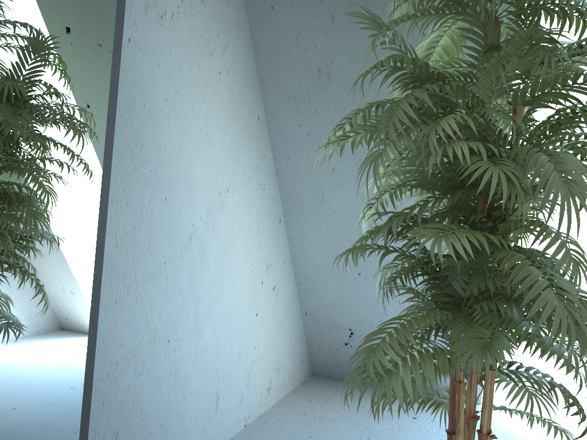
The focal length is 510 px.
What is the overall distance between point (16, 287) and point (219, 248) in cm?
99

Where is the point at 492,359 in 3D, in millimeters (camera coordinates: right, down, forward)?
(436, 306, 1113)

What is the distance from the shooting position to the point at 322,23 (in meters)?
2.18

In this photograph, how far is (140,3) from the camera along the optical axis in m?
1.58

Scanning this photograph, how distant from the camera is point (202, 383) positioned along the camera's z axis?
2110 millimetres

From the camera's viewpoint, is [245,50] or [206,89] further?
[245,50]

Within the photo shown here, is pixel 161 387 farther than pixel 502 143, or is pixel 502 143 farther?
pixel 161 387

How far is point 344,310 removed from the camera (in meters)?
3.12

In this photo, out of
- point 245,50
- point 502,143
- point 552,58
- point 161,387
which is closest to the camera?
point 552,58

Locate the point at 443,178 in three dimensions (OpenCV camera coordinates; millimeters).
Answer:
(429, -119, 1455)

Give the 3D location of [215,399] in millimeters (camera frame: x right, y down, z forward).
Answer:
(-343, 787, 2227)

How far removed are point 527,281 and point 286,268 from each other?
1951 millimetres

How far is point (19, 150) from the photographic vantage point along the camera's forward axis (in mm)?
1221

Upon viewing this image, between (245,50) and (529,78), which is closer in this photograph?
(529,78)

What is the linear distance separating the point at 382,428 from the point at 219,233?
1.40m

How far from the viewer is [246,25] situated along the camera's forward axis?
2263 millimetres

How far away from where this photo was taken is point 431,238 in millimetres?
1137

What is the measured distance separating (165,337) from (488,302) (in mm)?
1126

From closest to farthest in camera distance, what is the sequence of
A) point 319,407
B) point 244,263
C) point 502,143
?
point 502,143, point 244,263, point 319,407

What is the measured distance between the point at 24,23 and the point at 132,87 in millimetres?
392

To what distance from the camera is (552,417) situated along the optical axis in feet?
10.0

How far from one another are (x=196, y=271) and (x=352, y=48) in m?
1.15

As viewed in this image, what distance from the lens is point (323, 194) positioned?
106 inches
